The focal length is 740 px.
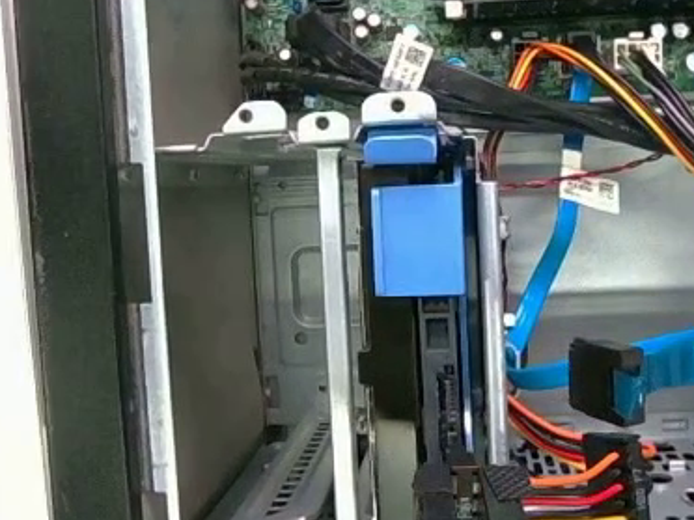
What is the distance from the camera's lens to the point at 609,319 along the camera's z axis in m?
0.32

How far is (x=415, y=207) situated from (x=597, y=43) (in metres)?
0.16

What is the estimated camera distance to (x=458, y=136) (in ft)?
0.58

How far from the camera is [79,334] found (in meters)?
0.17

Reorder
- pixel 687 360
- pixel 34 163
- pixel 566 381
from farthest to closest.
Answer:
1. pixel 566 381
2. pixel 687 360
3. pixel 34 163

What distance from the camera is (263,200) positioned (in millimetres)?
336

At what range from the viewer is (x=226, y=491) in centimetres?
26.4

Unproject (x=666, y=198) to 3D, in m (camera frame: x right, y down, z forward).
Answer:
(0.141, -0.027, 0.313)

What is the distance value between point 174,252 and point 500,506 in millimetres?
138

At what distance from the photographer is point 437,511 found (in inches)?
5.37

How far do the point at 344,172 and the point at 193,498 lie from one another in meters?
0.11

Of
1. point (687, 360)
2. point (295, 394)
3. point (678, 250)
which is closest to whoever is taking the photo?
point (687, 360)

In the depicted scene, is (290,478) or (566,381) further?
(290,478)

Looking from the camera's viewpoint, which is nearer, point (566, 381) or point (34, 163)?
point (34, 163)

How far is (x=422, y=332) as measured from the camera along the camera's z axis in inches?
7.10

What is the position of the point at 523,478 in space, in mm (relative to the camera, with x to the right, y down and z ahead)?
(36, 45, 152)

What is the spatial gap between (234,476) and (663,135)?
0.636ft

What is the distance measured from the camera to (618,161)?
26.1 centimetres

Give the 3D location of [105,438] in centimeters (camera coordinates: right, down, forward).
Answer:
(-5.3, 4.0, 17.3)

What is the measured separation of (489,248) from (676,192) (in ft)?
0.56

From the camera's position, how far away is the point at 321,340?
0.34 metres

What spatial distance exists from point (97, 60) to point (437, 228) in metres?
0.08

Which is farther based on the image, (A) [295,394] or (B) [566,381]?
(A) [295,394]
